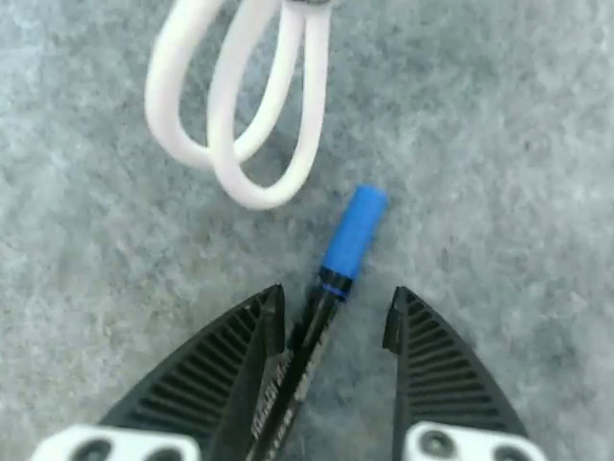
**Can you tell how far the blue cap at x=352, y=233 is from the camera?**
From the lens, the blue cap at x=352, y=233 is about 12.4 cm away.

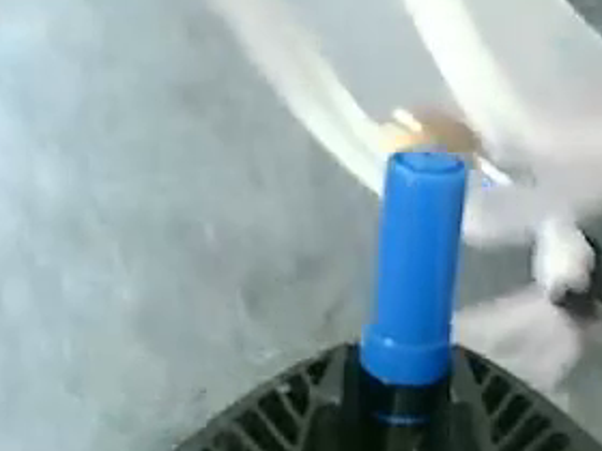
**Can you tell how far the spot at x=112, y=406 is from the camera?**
From the lens, the spot at x=112, y=406 is about 36.3 cm away.

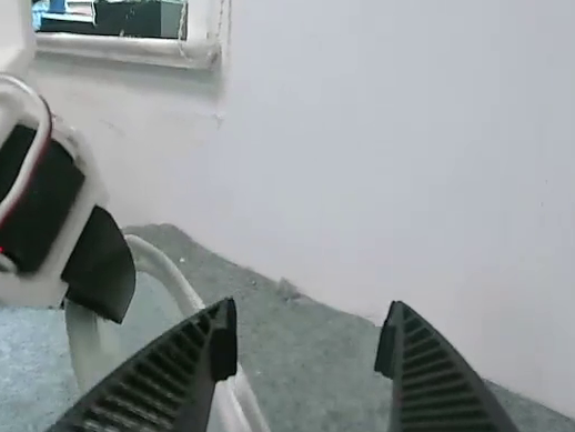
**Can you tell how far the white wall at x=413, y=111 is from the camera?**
From the lens, the white wall at x=413, y=111 is about 45.7 cm away.

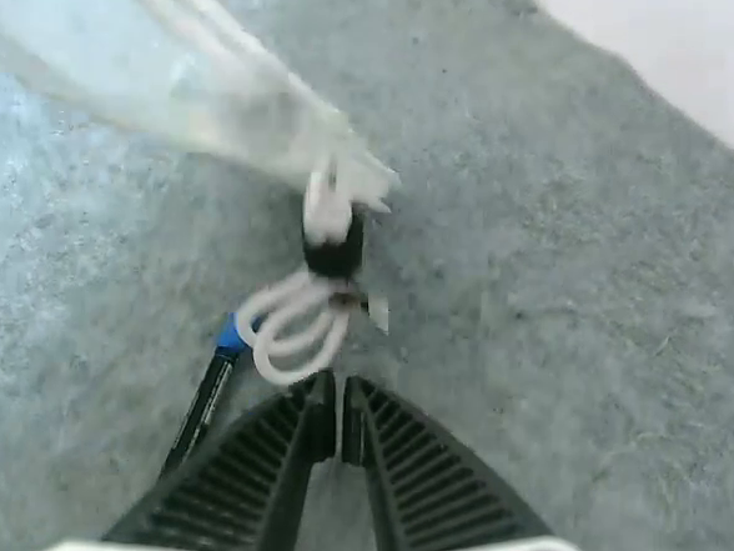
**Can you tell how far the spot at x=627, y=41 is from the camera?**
From the lens, the spot at x=627, y=41 is about 37.1 cm away.

